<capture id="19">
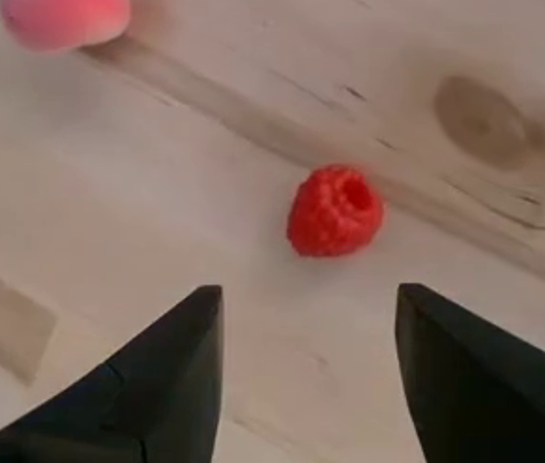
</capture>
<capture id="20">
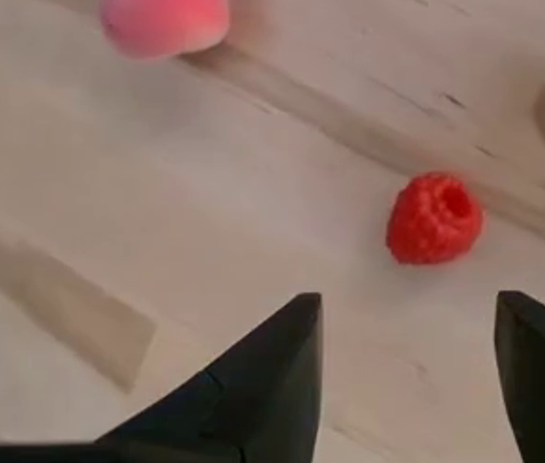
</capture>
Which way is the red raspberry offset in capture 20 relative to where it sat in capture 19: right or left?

Right

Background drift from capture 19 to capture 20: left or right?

Right

